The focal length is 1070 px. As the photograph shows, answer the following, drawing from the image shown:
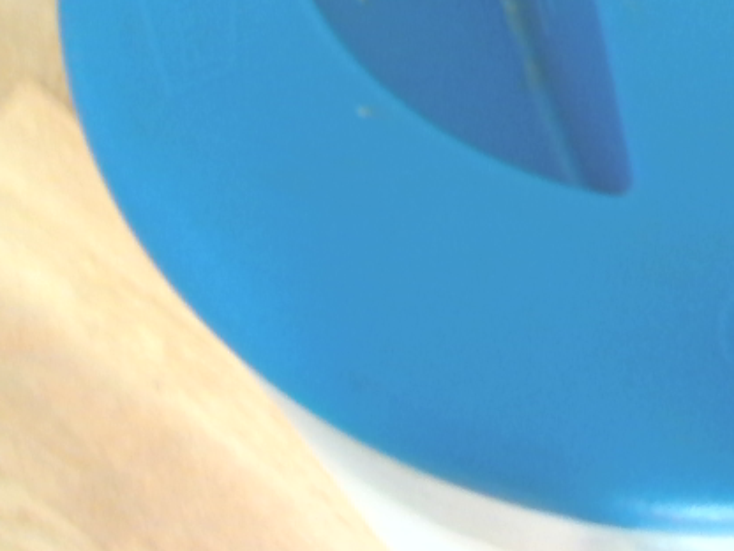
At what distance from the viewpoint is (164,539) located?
35.9 centimetres

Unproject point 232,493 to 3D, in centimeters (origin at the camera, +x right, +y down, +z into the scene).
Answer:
(-4.4, 7.1, 35.9)

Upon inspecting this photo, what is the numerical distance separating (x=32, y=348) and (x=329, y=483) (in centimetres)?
10.5

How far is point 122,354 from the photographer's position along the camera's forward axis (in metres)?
0.35

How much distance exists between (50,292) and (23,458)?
2.12 inches

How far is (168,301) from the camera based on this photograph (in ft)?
1.15

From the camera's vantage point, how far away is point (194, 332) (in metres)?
0.35

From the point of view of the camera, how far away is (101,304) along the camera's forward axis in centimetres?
34.9

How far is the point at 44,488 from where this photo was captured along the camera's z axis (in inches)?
13.95

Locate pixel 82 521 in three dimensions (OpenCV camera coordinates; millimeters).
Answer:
(-91, 79, 357)

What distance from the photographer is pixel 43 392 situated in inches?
13.81

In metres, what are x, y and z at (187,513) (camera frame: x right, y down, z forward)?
(-0.058, 0.077, 0.359)

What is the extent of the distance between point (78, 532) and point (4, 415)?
0.04 m

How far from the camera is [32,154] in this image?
34.2cm

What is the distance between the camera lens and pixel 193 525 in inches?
14.16
